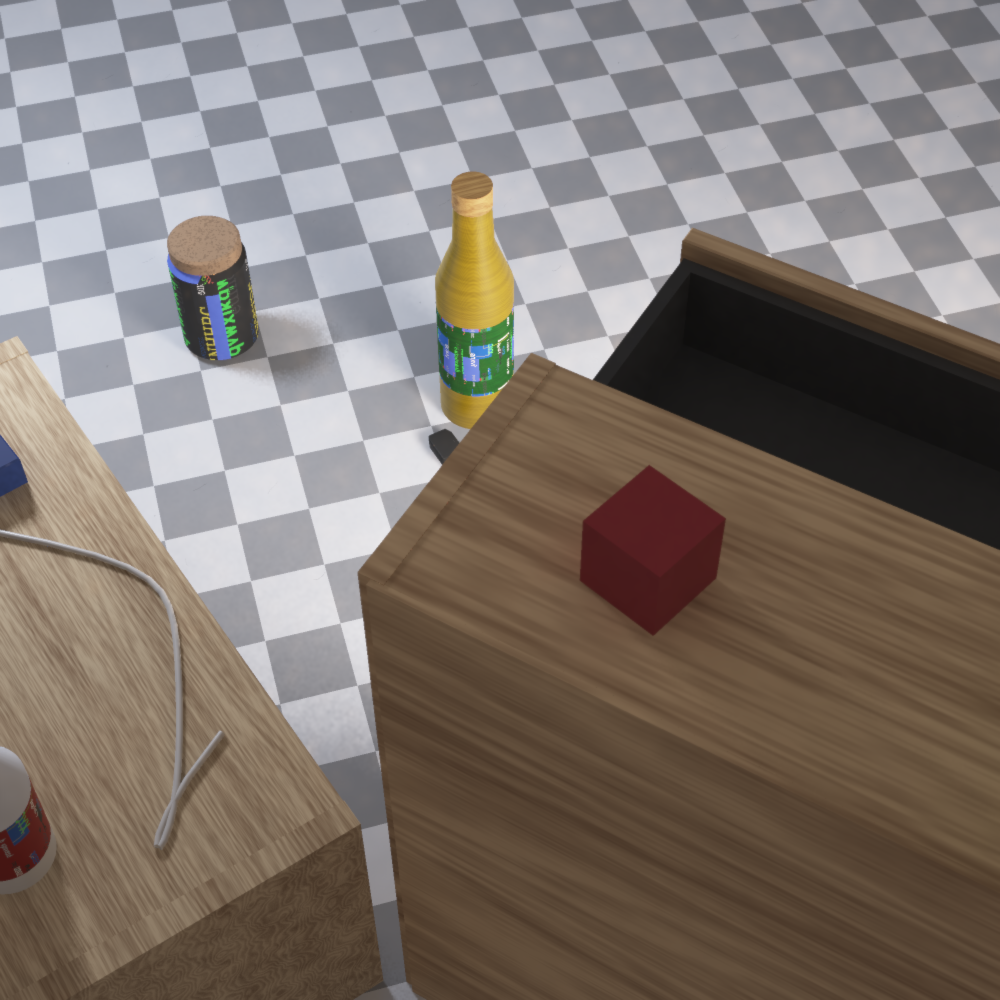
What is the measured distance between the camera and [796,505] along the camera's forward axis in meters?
0.759

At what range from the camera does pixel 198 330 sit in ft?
4.560

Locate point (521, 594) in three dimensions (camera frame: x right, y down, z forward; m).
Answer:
(0.009, 0.041, 0.729)

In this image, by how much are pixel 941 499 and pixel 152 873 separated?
1.501ft

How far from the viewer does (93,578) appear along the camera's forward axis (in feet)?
3.353

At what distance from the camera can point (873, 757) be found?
26.70 inches

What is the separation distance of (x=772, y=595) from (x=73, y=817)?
420 millimetres

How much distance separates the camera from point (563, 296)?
4.816 ft

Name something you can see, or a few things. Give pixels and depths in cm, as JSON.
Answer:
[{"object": "jar", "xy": [212, 287], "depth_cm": 135.0}]

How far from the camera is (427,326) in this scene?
4.744 ft

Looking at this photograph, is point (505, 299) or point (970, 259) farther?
point (970, 259)

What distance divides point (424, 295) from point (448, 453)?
191mm

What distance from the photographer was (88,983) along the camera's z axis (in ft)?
2.826

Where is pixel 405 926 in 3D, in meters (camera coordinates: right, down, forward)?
(-0.056, 0.252, 1.000)

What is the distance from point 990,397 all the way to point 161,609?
489mm

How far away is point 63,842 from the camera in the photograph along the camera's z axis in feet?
2.992

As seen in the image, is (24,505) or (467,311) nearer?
(24,505)

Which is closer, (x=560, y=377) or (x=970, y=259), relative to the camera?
(x=560, y=377)
